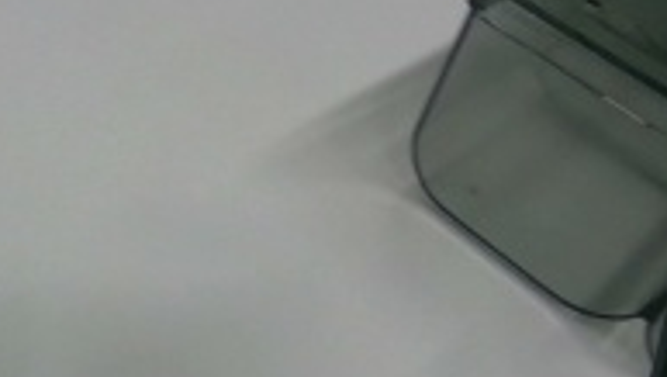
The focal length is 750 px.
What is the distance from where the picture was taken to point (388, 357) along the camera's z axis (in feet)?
0.479

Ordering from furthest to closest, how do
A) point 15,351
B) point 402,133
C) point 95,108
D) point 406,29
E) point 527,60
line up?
point 406,29
point 402,133
point 95,108
point 527,60
point 15,351

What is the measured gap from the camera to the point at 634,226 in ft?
0.494

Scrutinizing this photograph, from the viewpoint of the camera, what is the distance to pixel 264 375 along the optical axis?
135 millimetres

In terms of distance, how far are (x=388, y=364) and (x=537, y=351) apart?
1.31 inches

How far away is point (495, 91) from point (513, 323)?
0.047 meters

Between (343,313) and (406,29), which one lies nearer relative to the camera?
(343,313)

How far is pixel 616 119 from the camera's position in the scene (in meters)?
0.144

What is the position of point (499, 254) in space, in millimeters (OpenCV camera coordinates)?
(36, 15, 175)

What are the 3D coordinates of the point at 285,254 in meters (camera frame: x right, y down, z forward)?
(-0.010, 0.014, 0.158)

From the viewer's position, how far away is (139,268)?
144 millimetres

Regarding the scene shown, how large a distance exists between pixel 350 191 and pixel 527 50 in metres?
0.049

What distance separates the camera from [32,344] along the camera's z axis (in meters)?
0.126

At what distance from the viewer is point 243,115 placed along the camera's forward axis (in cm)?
18.5

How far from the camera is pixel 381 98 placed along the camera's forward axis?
205 mm

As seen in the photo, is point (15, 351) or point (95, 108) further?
point (95, 108)

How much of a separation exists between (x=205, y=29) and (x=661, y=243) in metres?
0.123

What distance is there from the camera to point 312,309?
0.149 meters

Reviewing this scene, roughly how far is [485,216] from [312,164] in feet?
0.133

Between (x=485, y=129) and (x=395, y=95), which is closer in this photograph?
(x=485, y=129)

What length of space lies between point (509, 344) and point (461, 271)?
0.019m

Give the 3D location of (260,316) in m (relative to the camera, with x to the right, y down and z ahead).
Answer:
(-0.014, 0.025, 0.144)

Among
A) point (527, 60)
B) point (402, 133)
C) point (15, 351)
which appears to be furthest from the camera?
point (402, 133)
